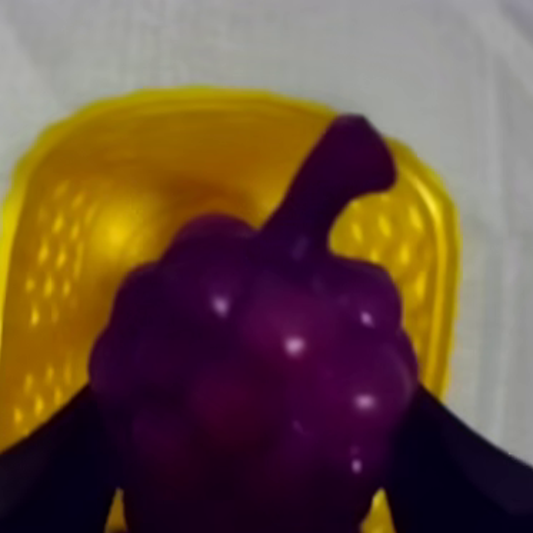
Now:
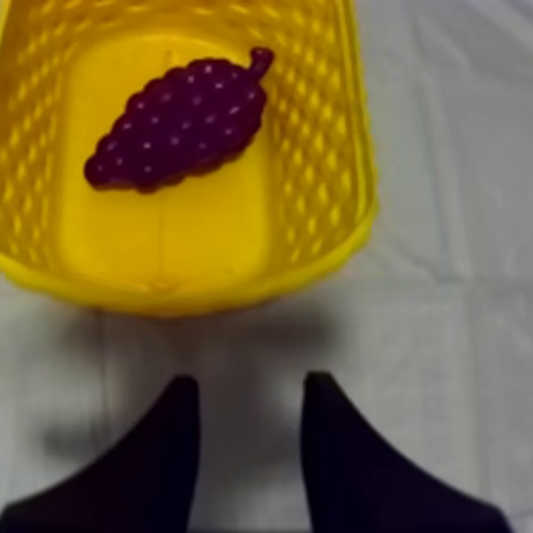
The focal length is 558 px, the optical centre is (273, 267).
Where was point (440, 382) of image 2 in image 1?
out of view
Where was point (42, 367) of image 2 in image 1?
out of view
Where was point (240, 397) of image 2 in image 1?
out of view
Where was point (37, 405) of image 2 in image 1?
out of view
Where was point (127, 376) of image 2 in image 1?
out of view
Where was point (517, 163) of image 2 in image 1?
out of view
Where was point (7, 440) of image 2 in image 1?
out of view
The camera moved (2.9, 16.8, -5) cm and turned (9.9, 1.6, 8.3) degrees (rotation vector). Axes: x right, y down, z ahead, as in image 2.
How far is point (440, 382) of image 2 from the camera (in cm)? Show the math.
Same point in image 1: out of view, so can't triangulate
Depth by eye ≈ 33.4 cm
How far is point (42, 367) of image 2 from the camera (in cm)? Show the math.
Same point in image 1: out of view, so can't triangulate
Depth by eye ≈ 29.0 cm
